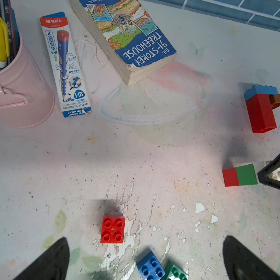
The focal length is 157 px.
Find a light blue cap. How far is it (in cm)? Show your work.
Position in the image: (261, 91)
Edge pixels: (244, 94), (275, 87)
Span in the image = sqrt((275 - 244)^2 + (94 - 87)^2) = 32 px
Physical span: about 7.2 cm
Depth = focal length * physical span / span in the image = 157 * 7.2 / 32 = 35.3 cm
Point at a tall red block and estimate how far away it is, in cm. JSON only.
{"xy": [259, 113], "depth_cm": 34.6}
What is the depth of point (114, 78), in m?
0.32
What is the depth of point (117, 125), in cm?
29.6
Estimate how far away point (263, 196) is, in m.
0.34
